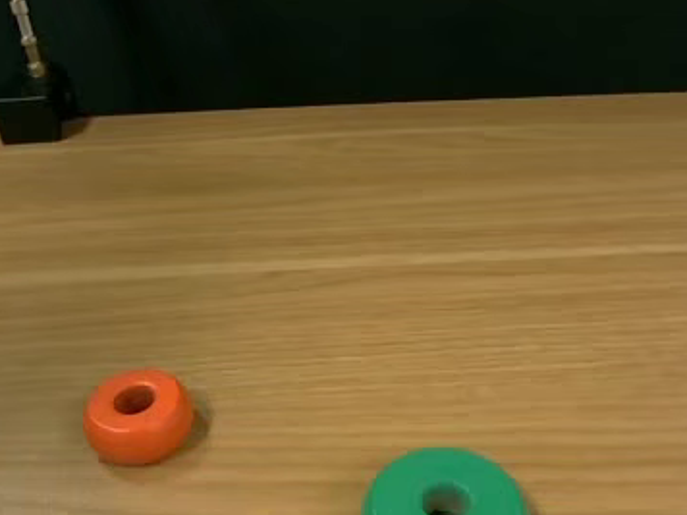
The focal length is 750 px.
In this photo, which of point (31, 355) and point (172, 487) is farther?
point (31, 355)

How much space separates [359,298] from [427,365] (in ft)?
0.205

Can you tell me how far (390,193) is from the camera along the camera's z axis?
48.5 centimetres

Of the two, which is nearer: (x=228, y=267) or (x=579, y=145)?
(x=228, y=267)

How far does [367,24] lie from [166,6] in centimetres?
18.1

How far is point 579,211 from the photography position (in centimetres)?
45.9

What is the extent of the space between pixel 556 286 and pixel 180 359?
0.196 meters

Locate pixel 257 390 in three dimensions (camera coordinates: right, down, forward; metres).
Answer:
(-0.038, 0.060, 0.333)

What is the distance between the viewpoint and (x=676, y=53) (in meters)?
0.687

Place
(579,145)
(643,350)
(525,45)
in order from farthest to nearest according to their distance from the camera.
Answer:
(525,45), (579,145), (643,350)

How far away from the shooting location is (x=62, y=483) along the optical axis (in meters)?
0.291

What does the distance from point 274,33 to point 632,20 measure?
1.040ft

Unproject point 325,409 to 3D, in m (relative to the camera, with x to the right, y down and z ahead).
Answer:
(-0.008, 0.066, 0.320)

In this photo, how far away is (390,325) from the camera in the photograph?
0.371 meters

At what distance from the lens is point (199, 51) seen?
28.02 inches

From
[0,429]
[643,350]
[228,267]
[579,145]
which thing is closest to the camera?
[0,429]

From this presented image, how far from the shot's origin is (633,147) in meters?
0.531

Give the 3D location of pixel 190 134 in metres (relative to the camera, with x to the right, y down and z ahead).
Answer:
(-0.116, -0.093, 0.580)

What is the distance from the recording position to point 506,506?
0.248m

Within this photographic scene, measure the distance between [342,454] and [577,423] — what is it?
99 millimetres

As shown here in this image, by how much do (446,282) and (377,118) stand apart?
226 millimetres

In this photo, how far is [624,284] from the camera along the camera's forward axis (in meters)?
0.391
